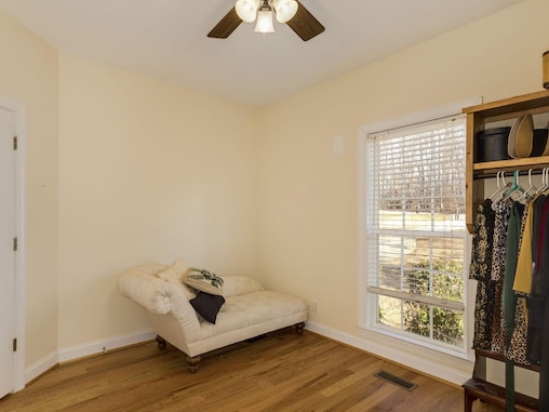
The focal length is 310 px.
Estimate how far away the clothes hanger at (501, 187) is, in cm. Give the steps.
Edge pixels: (504, 171), (493, 203)
True size ≈ 23.5 cm
Size in pixels = √((504 − 493)² + (203 − 171)²) = 34 px
Depth = focal length × true size ÷ size in pixels = 310 × 23.5 ÷ 34 = 214.3 cm
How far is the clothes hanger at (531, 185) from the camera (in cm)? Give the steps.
Edge pixels: (532, 169), (529, 197)
True size ≈ 18.1 cm
Size in pixels = √((532 − 529)² + (197 − 169)²) = 28 px
Depth = focal length × true size ÷ size in pixels = 310 × 18.1 ÷ 28 = 200.4 cm
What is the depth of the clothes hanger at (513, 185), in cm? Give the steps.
Edge pixels: (515, 170), (515, 201)
True size ≈ 19.9 cm
Size in pixels = 201 − 170 = 31 px
Depth = focal length × true size ÷ size in pixels = 310 × 19.9 ÷ 31 = 199.0 cm
